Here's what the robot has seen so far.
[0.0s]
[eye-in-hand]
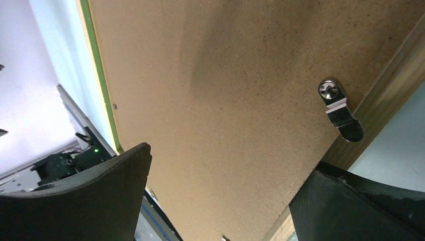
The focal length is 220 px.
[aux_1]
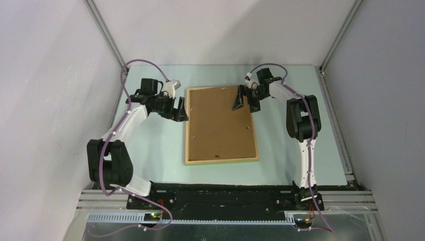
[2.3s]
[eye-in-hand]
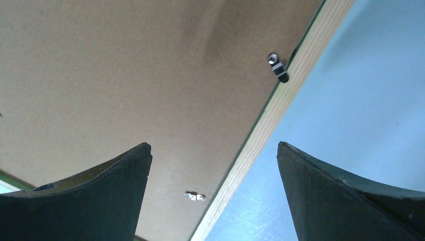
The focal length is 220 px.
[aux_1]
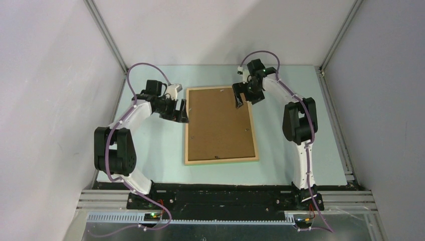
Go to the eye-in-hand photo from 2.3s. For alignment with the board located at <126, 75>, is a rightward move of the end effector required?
no
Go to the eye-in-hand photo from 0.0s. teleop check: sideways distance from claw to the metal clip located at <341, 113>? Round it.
right: 2 in
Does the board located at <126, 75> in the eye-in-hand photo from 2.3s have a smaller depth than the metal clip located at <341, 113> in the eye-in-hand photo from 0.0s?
no
